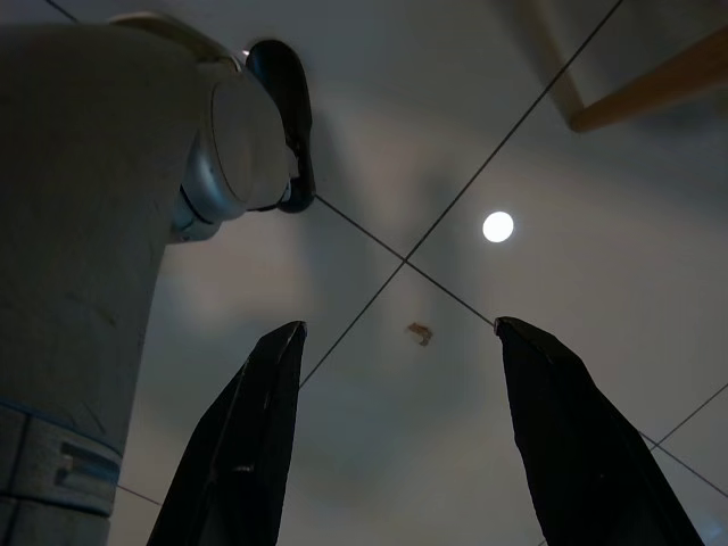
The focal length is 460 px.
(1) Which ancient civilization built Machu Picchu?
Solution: The Inca
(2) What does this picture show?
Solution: It shows a dim view past two black gripper fingers toward a pale tiled floor with a little brownish fragment on it.
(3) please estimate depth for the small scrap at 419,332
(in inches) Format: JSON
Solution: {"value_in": 26.9}
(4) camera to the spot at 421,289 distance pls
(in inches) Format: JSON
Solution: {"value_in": 26.1}
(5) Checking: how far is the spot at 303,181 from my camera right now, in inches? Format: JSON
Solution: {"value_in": 21.7}
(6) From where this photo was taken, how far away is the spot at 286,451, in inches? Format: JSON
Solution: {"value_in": 3.5}
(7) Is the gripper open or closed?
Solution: It is open.
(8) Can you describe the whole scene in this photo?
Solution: Two dark gripper fingers reach in over a pale, glossy tiled floor with thin dark lines between the tiles. A small brownish scrap lies on the floor, and a bright round spot shines nearby. Pale, rounded equipment with a black part fills the left side, and a wooden leg stands at the upper right.
